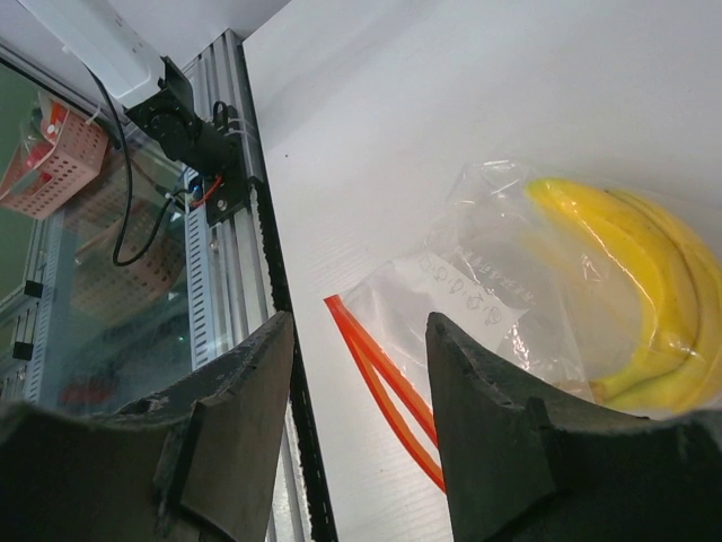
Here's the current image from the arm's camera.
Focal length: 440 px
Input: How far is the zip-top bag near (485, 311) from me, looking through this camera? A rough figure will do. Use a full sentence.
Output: From the lens, the zip-top bag near (485, 311) is about 27 centimetres away.
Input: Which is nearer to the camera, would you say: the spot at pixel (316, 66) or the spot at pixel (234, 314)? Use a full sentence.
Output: Looking at the spot at pixel (316, 66) and the spot at pixel (234, 314), what sits nearer the lens is the spot at pixel (234, 314).
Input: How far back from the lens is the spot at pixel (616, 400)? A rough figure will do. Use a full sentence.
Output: The depth at the spot at pixel (616, 400) is 25 centimetres.
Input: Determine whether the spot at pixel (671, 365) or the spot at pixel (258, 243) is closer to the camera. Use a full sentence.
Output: Depth-wise, of the spot at pixel (671, 365) and the spot at pixel (258, 243), the nearer is the spot at pixel (671, 365).
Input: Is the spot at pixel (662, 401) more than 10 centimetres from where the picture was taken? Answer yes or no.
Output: Yes.
